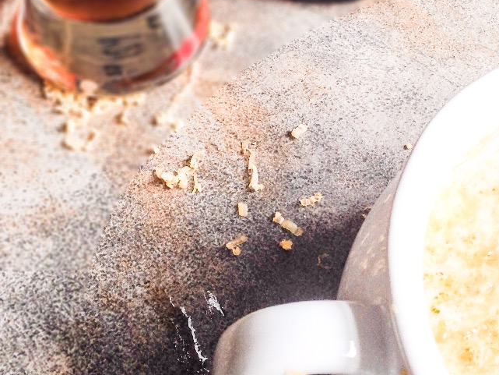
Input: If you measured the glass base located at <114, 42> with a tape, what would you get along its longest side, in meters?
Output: About 0.066 m.
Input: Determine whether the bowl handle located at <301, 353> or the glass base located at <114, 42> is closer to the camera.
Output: The bowl handle.
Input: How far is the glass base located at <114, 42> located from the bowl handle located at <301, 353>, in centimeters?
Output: About 23.8 cm.
